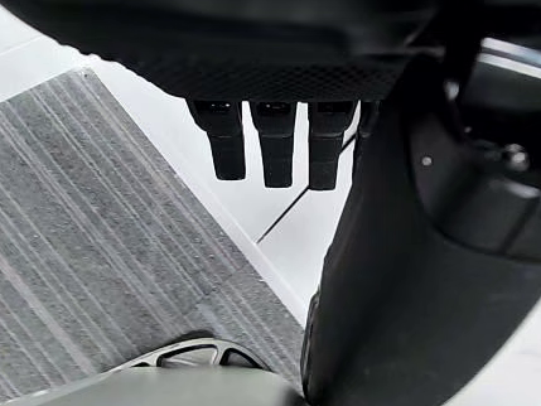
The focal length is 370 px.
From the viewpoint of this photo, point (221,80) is 74mm away.
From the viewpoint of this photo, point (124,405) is 126mm away.
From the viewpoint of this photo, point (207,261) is 616mm away.
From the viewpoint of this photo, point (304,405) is 110mm away.
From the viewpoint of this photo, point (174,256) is 610mm away.
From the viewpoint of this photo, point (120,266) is 592mm away.
